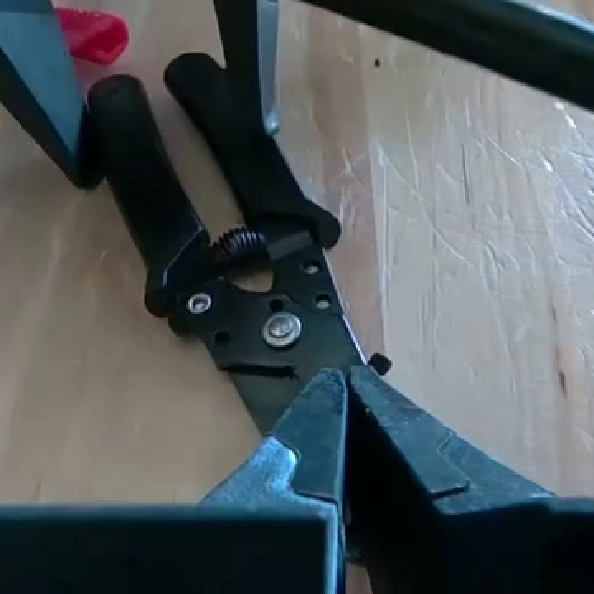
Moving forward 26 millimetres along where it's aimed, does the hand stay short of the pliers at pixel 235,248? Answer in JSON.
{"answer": true}
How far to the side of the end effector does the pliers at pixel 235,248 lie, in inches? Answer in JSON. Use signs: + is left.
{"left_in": 1.1}
